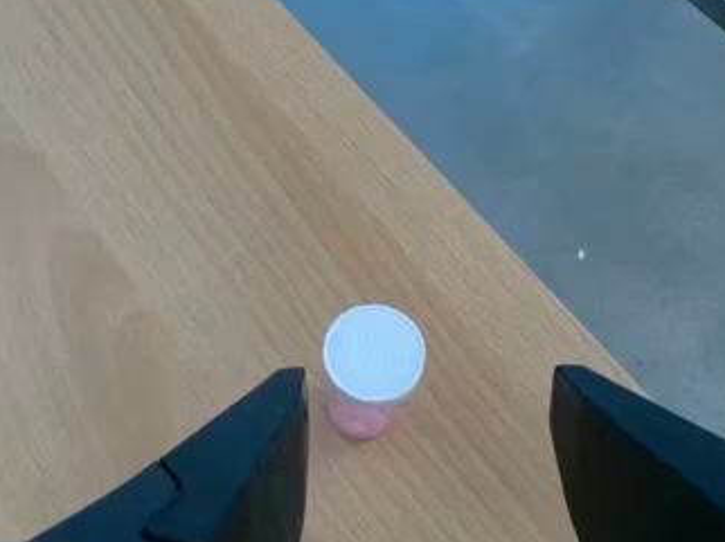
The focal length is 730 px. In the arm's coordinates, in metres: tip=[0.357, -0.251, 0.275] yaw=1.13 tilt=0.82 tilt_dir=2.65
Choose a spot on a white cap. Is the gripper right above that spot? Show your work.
White cap: at (374, 369)
Where the gripper would land: (386, 520)
Gap right in the picture ≈ -0.007 m
Gap up in the picture ≈ 0.027 m
Picture right, in the arm's axes = (cos(yaw), sin(yaw)) = (cos(1.13), sin(1.13)) = (0.427, 0.904)
Picture up, in the arm's axes = (-sin(yaw), cos(yaw)) = (-0.904, 0.427)
Move = gap right × picture right + gap up × picture up = -0.007 × (0.427, 0.904) + 0.027 × (-0.904, 0.427) = (-0.027, 0.005) m
Goal = tip + move = (0.357, -0.251) + (-0.027, 0.005) = (0.330, -0.246) m
Length of the move = √((-0.027)² + 0.005²) = 0.027 m
Lined up (within 0.02 m)? 0.027 ≥ 0.02, so no
